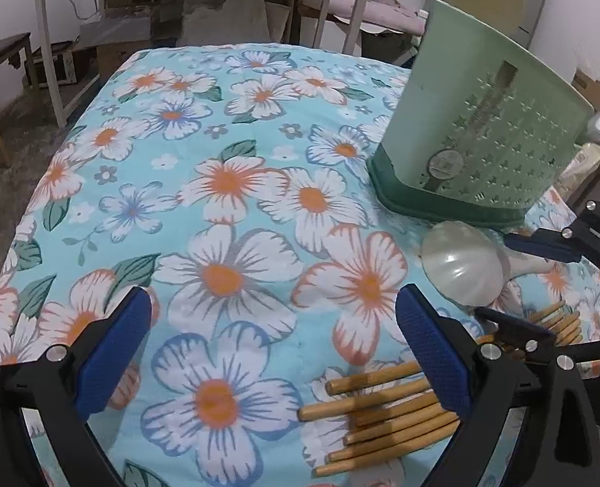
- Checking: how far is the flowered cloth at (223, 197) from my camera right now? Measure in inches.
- about 6.9 in
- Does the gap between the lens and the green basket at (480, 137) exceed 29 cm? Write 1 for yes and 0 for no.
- 0
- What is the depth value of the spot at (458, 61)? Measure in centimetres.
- about 12.8 cm
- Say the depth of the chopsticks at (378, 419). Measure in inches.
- about 4.7 in
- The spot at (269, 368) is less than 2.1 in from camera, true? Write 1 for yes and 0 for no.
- 0
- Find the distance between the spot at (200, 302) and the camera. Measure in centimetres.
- about 12.7 cm
